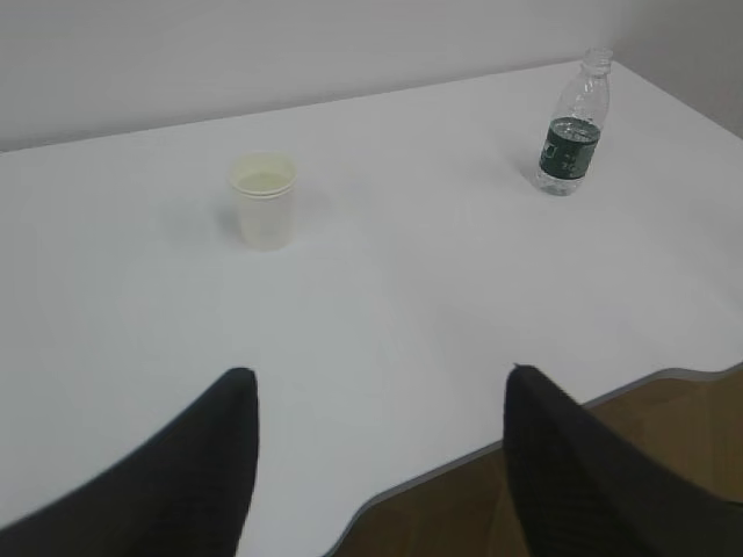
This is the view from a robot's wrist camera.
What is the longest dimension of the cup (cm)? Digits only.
10.3
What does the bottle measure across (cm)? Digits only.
5.6
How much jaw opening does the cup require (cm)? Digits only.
5.4
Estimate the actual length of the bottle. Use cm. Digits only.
16.9
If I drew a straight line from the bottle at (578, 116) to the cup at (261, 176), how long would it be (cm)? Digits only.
36.2
